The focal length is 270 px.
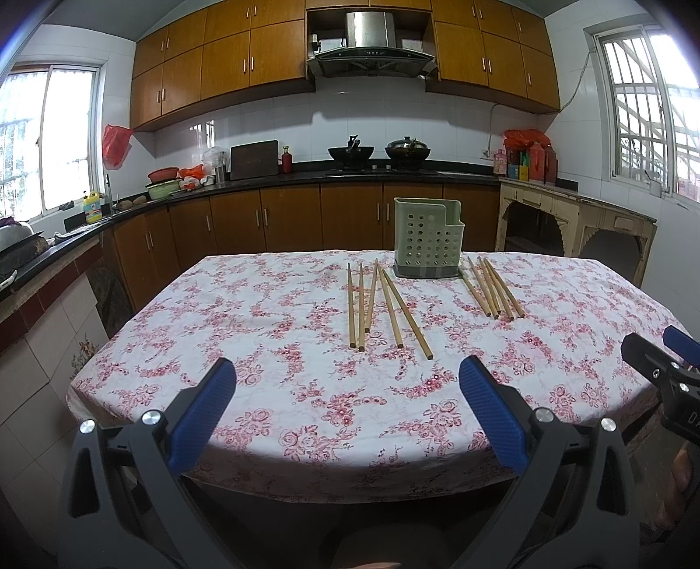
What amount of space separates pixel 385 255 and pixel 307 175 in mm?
1287

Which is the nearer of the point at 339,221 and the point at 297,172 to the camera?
the point at 339,221

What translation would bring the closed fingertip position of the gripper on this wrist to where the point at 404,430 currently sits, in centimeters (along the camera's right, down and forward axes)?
(5.1, 9.7, 8.6)

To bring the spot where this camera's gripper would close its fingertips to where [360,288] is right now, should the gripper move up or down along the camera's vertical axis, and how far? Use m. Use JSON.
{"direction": "up", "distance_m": 0.030}

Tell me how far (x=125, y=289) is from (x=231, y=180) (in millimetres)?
1242

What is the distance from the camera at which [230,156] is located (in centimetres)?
194.4

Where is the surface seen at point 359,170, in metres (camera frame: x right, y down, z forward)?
(0.068, -0.770, 1.677)

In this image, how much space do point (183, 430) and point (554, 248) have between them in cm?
175.1

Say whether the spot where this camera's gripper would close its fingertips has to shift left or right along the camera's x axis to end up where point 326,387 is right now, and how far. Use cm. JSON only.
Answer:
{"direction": "left", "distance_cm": 2.4}

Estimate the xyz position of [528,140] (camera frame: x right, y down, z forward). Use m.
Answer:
(1.463, -1.184, 1.587)

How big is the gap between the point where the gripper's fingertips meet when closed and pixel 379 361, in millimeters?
185

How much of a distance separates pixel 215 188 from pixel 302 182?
62.6 cm

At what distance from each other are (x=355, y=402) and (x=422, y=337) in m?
0.136

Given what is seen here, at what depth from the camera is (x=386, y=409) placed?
9.41 inches

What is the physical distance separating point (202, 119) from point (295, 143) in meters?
0.955

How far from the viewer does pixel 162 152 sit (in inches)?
75.17

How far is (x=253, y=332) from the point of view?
35.7 centimetres

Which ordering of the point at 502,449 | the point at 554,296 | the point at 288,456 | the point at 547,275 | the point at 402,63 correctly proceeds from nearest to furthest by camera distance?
the point at 502,449, the point at 288,456, the point at 554,296, the point at 547,275, the point at 402,63

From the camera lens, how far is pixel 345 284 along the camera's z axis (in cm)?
49.3

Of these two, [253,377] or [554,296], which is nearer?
[253,377]

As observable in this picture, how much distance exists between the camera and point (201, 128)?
1.846 meters

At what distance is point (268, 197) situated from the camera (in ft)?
5.165

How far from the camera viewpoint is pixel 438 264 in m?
0.495

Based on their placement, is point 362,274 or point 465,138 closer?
point 362,274

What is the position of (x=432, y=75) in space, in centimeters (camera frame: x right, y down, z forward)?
(61.8, -155.1, 146.2)

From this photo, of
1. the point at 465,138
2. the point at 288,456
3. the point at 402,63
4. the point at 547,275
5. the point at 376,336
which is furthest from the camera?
the point at 465,138

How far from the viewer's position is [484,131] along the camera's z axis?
1811 millimetres
